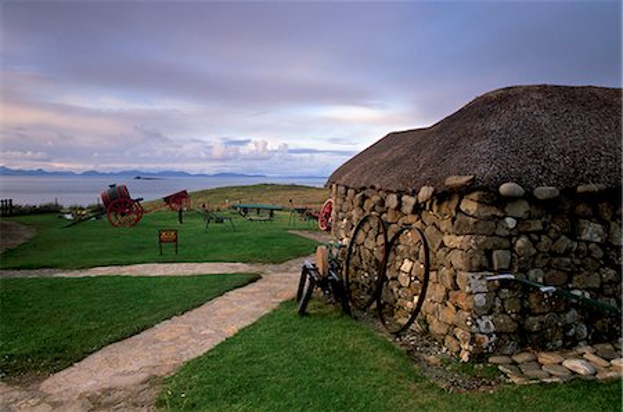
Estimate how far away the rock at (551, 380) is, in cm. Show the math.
Edges: (541, 381), (564, 379)
Actual size ≈ 25.1 cm
Apparent size = √((564 − 541)² + (381 − 379)²) = 23 px
Focal length ≈ 430 px
Distance = focal length × actual size / apparent size = 430 × 25.1 / 23 = 469.3 cm
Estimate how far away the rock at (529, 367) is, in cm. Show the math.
Edges: (518, 367), (541, 367)
Actual size ≈ 26.4 cm
Apparent size = 541 − 518 = 23 px
Distance = focal length × actual size / apparent size = 430 × 26.4 / 23 = 493.6 cm
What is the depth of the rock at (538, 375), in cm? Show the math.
Edges: (524, 374), (549, 374)
Actual size ≈ 28.3 cm
Apparent size = 549 − 524 = 25 px
Distance = focal length × actual size / apparent size = 430 × 28.3 / 25 = 486.8 cm
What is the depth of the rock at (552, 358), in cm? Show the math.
Edges: (537, 358), (564, 358)
Actual size ≈ 33.2 cm
Apparent size = 564 − 537 = 27 px
Distance = focal length × actual size / apparent size = 430 × 33.2 / 27 = 528.7 cm
